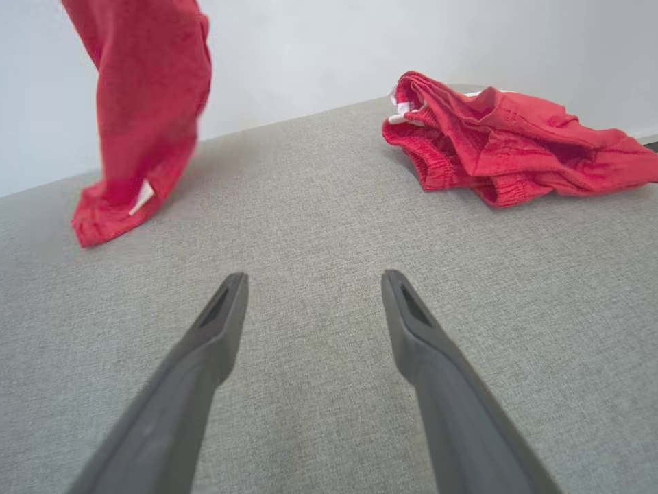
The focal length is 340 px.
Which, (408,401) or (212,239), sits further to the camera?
(212,239)

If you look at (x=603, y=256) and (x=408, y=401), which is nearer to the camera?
(x=408, y=401)

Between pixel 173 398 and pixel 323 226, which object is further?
pixel 323 226

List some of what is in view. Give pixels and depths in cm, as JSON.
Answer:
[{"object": "garment", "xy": [144, 102], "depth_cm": 24.1}]

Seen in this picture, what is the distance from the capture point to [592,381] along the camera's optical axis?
146 millimetres

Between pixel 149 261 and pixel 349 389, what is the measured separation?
0.170m

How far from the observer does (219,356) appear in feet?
0.266

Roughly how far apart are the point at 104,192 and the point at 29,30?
1.376 feet

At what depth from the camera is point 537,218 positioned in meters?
0.222

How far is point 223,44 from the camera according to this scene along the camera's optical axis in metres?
0.533

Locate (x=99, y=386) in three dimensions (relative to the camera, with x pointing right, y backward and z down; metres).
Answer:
(-0.126, -0.173, 0.076)

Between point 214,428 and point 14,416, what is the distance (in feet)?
0.388

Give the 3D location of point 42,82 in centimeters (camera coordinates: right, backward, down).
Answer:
(-43.9, -51.1, -25.3)

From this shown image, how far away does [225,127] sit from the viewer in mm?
599

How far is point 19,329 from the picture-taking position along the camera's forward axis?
207 mm

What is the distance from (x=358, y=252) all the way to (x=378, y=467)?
12.4cm

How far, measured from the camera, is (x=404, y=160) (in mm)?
296

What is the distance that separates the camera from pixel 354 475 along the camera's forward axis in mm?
131
